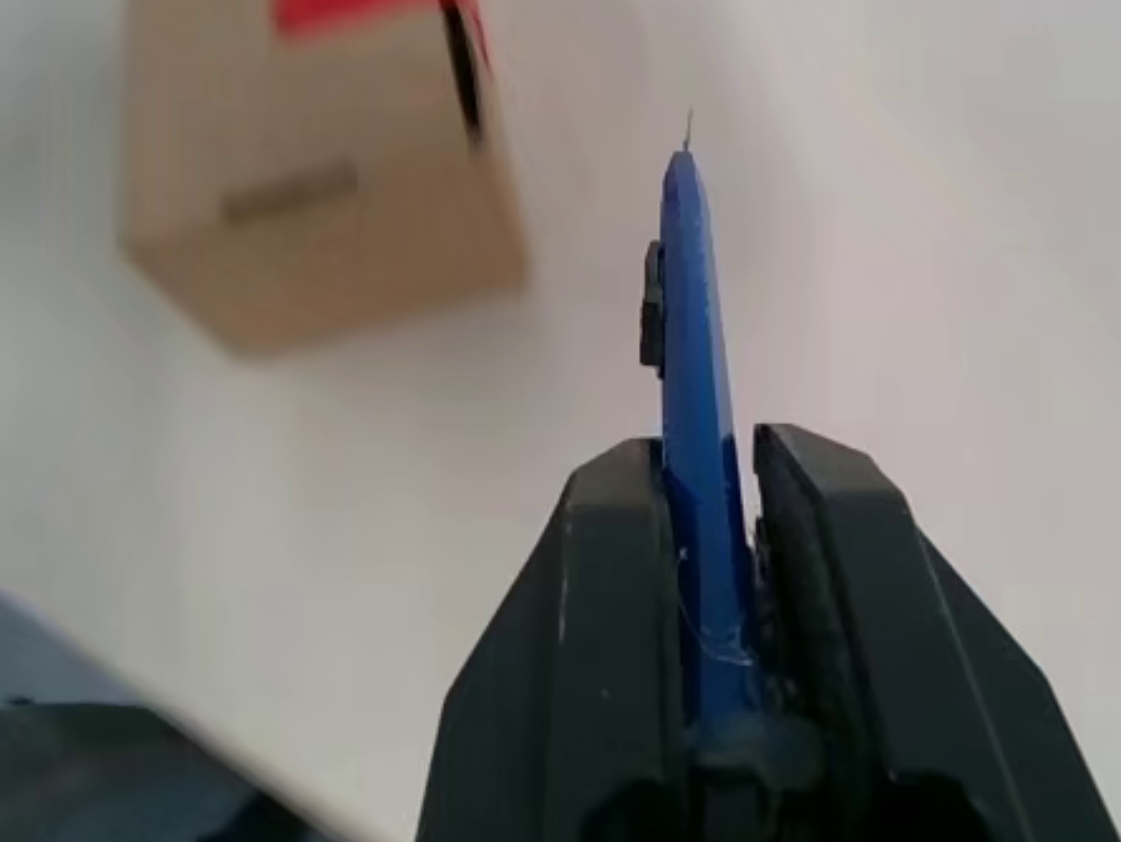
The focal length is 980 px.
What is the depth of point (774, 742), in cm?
6.3
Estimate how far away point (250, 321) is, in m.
0.26
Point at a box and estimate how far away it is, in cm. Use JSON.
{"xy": [318, 182], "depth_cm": 22.8}
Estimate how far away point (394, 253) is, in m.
0.25
